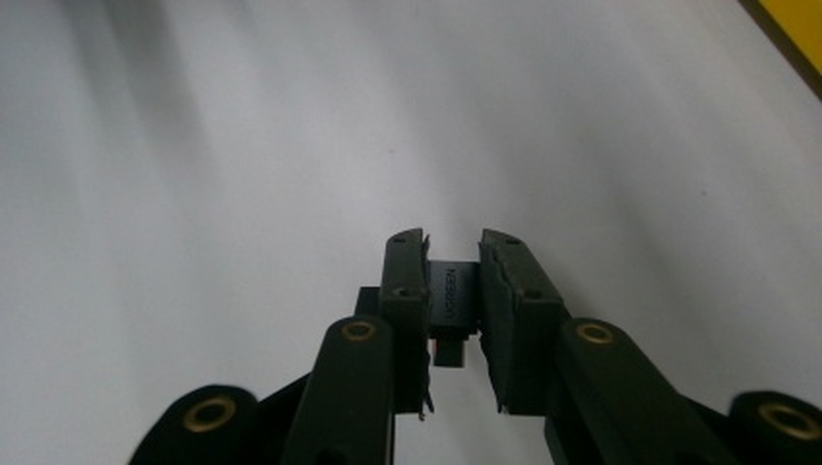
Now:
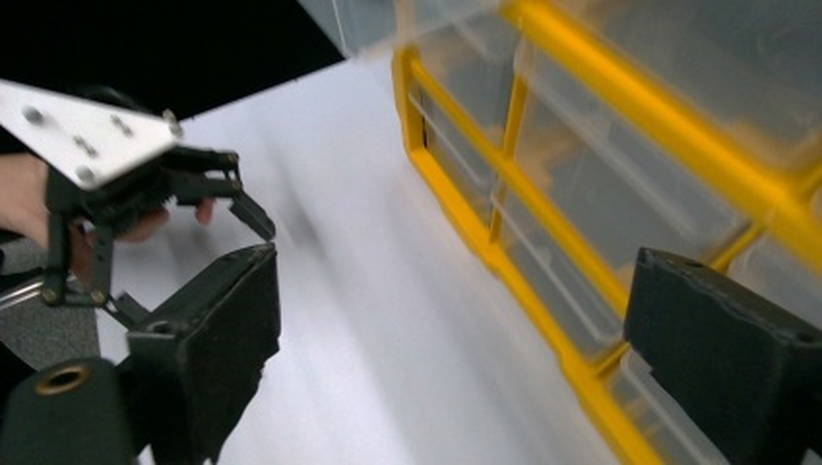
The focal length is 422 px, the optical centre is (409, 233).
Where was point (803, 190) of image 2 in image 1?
out of view
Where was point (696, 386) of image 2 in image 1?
on the gripper
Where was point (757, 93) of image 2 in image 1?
out of view
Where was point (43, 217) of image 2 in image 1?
out of view
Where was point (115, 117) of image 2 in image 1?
out of view
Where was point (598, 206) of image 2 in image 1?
out of view
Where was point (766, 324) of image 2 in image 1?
on the gripper
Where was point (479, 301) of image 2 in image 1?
[673, 32]
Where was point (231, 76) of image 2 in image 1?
out of view
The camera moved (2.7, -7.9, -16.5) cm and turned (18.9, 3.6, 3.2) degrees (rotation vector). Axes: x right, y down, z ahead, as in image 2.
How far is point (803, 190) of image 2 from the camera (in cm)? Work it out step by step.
Same point in image 1: out of view, so can't triangulate
Depth: about 11.8 cm
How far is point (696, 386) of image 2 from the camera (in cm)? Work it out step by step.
Same point in image 1: it moves with the camera, so can't triangulate
Depth: about 7.6 cm
